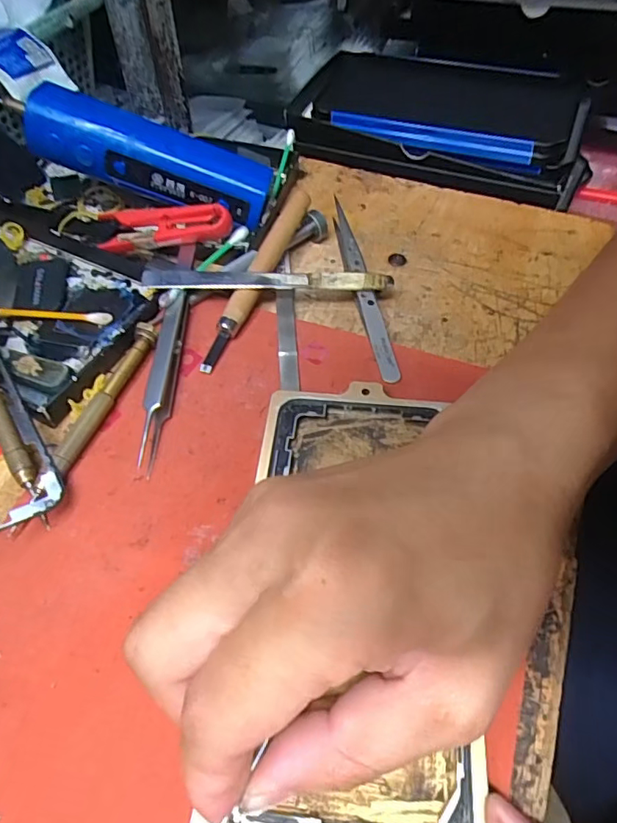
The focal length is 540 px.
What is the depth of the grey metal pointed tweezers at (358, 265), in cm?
29.0
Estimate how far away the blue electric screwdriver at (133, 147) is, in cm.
29.6
